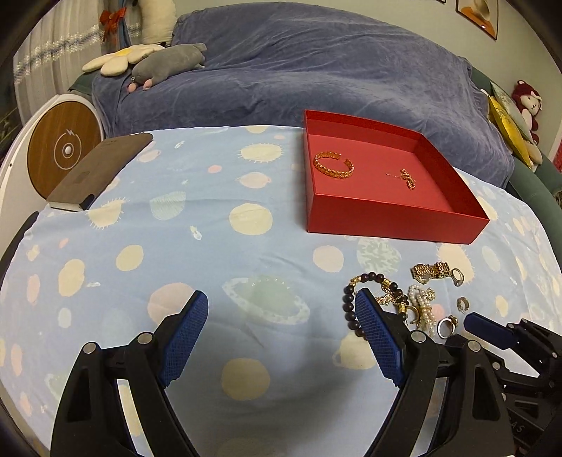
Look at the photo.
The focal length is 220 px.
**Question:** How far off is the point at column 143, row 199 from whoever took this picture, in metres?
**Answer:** approx. 0.233m

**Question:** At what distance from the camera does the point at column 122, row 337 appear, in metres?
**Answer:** approx. 0.133m

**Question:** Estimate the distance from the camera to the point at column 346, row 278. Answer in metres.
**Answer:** approx. 0.186m

